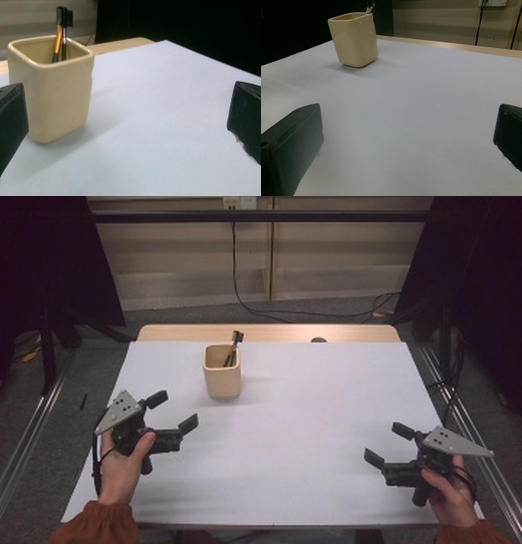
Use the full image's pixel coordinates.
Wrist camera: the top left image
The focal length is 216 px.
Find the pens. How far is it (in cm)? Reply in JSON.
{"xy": [58, 42], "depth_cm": 28.6}
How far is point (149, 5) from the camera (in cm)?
139.6
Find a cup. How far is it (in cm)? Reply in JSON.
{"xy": [50, 87], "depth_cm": 22.2}
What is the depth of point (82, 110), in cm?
28.1
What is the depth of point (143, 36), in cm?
148.2
